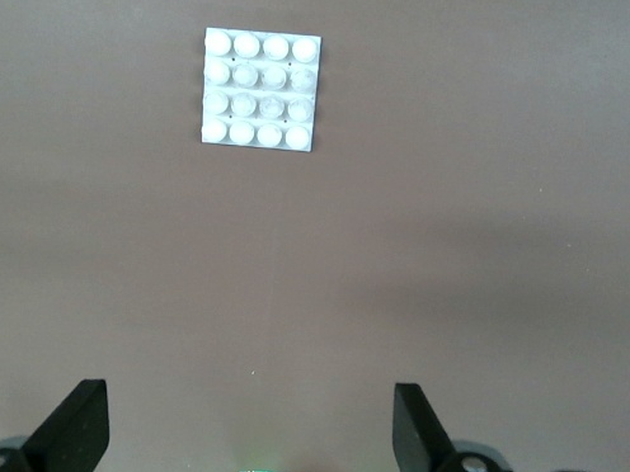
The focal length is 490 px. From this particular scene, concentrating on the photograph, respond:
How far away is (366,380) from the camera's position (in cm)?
66.1

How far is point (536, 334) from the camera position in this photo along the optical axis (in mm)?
642

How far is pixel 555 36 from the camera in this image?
0.54 metres

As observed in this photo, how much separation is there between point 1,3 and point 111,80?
0.482 ft

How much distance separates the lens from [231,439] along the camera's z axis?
689 millimetres

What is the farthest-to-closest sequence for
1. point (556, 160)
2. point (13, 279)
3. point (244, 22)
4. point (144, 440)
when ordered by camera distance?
1. point (144, 440)
2. point (13, 279)
3. point (556, 160)
4. point (244, 22)

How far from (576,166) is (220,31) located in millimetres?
435

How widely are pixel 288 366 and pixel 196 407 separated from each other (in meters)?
0.14

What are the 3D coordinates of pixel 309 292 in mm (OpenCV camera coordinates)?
(-8, 71, 624)

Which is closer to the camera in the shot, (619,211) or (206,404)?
(619,211)

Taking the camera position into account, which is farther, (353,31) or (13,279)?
(13,279)

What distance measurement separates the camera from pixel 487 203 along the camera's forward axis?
59.3cm

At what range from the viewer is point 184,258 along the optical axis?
24.06 inches

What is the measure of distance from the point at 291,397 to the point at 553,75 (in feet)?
1.67

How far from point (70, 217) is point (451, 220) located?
0.47 meters

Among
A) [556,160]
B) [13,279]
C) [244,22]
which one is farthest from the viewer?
[13,279]

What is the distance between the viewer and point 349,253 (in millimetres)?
610

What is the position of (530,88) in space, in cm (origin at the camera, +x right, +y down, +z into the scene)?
(24.0, -16.6, 55.4)

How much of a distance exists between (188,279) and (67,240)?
0.16 meters

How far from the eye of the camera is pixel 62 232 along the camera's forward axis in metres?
0.60

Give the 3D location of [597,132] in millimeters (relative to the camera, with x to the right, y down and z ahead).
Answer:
(321, -118, 569)

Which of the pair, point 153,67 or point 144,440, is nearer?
point 153,67

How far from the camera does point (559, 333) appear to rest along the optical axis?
64.1 centimetres
